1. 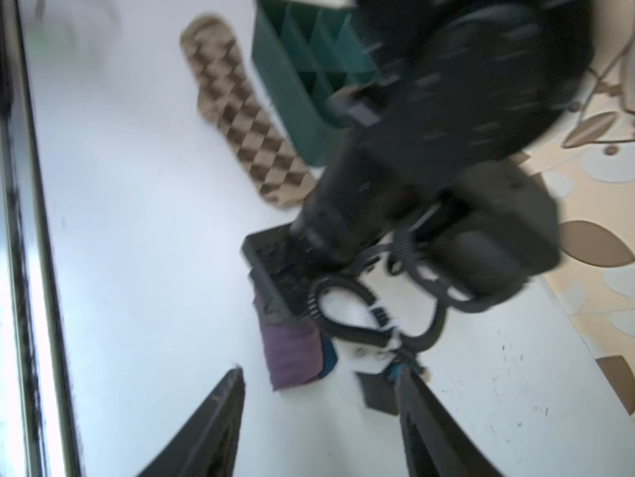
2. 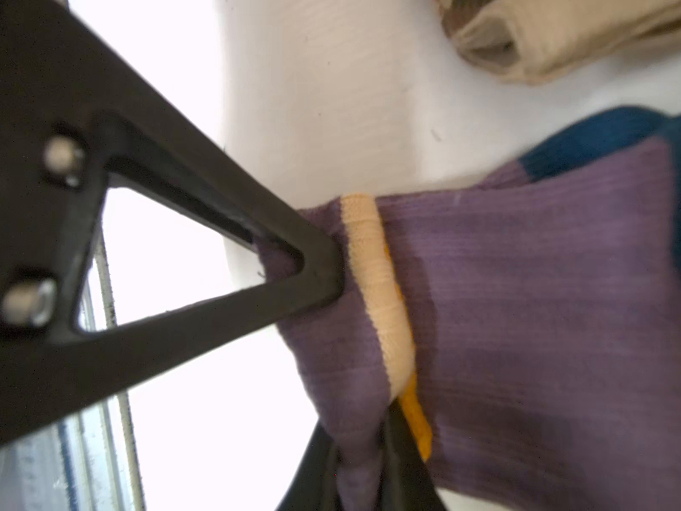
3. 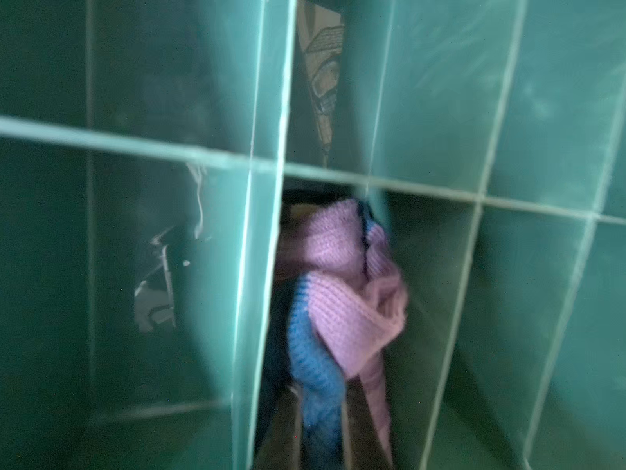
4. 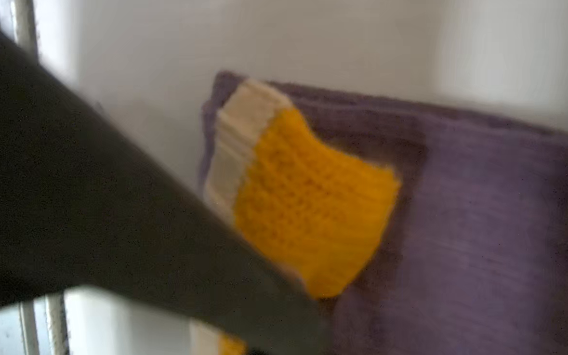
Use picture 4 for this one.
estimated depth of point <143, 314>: 11.3 centimeters
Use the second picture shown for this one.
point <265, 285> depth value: 7.2 centimeters
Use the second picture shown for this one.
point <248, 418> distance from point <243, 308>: 9.2 centimeters
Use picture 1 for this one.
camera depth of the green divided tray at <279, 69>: 35.3 centimeters
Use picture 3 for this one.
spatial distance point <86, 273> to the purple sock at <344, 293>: 10.4 centimeters
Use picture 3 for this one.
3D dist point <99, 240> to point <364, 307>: 10.6 centimeters
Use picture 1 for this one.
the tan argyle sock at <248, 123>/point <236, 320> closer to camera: Point <236, 320>
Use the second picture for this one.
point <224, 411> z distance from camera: 14.3 centimeters
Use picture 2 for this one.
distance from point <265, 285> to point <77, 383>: 3.5 centimeters
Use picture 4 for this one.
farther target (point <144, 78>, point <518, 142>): Point <144, 78>
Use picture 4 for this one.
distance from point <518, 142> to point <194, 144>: 7.9 centimeters
